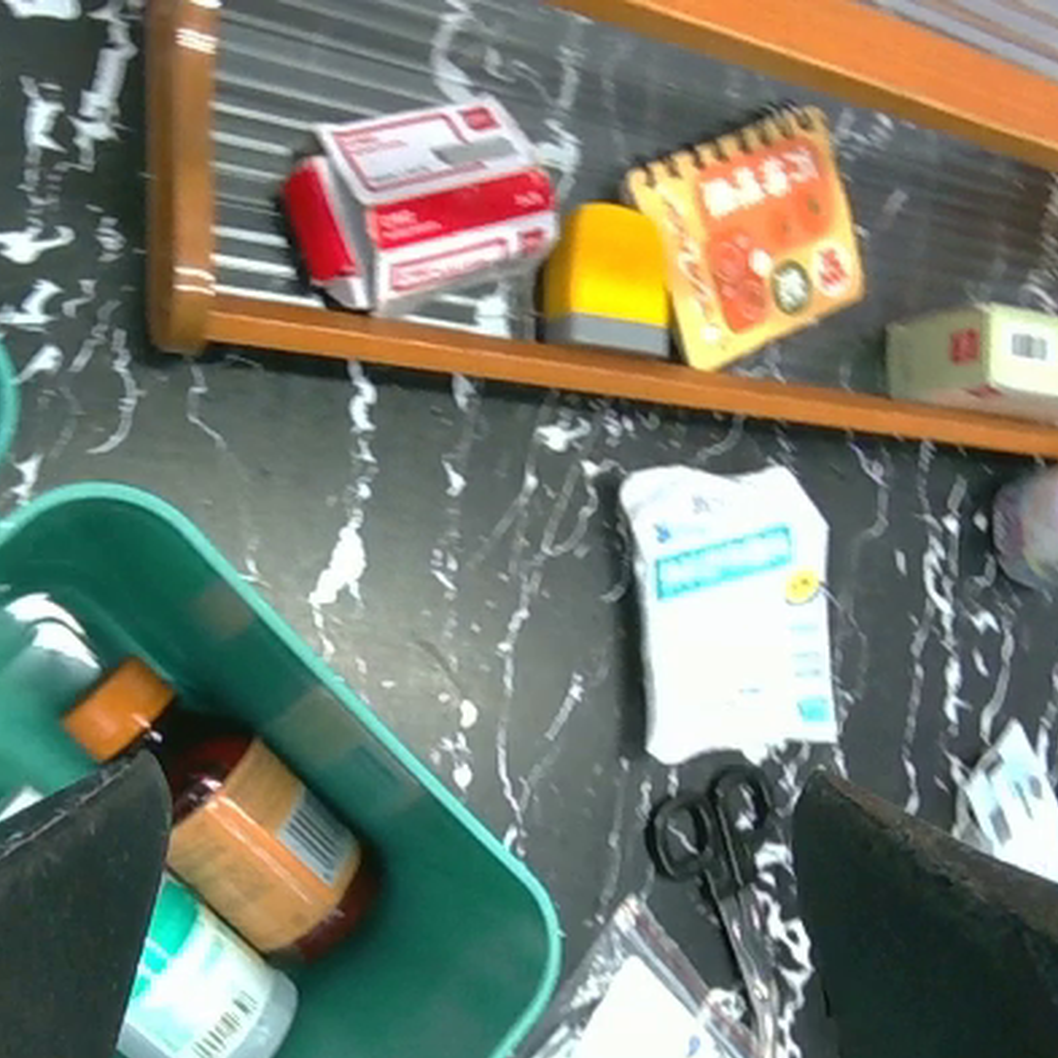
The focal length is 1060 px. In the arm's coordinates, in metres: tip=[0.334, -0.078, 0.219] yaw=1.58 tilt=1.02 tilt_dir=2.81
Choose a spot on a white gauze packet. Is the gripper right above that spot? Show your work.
White gauze packet: pixel (730, 607)
Where the gripper would land: (206, 752)
Offset right in the image: about 0.205 m
Offset up in the image: about 0.052 m
Image right, in the arm's axes = (cos(yaw), sin(yaw)) = (cos(1.58), sin(1.58)) = (-0.009, 1.000)
Image up, in the arm's axes = (-sin(yaw), cos(yaw)) = (-1.000, -0.009)
Move = offset right * image right + offset up * image up = 0.205 * (-0.009, 1.000) + 0.052 * (-1.000, -0.009) = (-0.054, 0.205) m
Goal = tip + move = (0.334, -0.078) + (-0.054, 0.205) = (0.280, 0.127) m
Distance to move = sqrt((-0.054)^2 + 0.205^2) = 0.212 m
Lined up (within 0.02 m)? 0.212 >= 0.02, so no
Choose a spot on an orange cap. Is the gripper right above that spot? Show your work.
Orange cap: pixel (119, 709)
Where the gripper would land: (206, 752)
Offset right in the image: about -0.023 m
Offset up in the image: about 0.011 m
Image right, in the arm's axes = (cos(yaw), sin(yaw)) = (cos(1.58), sin(1.58)) = (-0.009, 1.000)
Image up, in the arm's axes = (-sin(yaw), cos(yaw)) = (-1.000, -0.009)
Move = offset right * image right + offset up * image up = -0.023 * (-0.009, 1.000) + 0.011 * (-1.000, -0.009) = (-0.011, -0.023) m
Goal = tip + move = (0.334, -0.078) + (-0.011, -0.023) = (0.323, -0.101) m
Distance to move = sqrt((-0.011)^2 + (-0.023)^2) = 0.025 m
Lined up (within 0.02 m)? 0.025 >= 0.02, so no
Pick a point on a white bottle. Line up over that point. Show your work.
White bottle: pixel (197, 997)
Where the gripper would land: (206, 752)
Offset right in the image: about -0.003 m
Offset up in the image: about -0.066 m
Image right, in the arm's axes = (cos(yaw), sin(yaw)) = (cos(1.58), sin(1.58)) = (-0.009, 1.000)
Image up, in the arm's axes = (-sin(yaw), cos(yaw)) = (-1.000, -0.009)
Move = offset right * image right + offset up * image up = -0.003 * (-0.009, 1.000) + (-0.066) * (-1.000, -0.009) = (0.066, -0.002) m
Goal = tip + move = (0.334, -0.078) + (0.066, -0.002) = (0.400, -0.080) m
Distance to move = sqrt(0.066^2 + (-0.002)^2) = 0.066 m
Lined up before moving (within 0.02 m)? 0.066 >= 0.02, so no
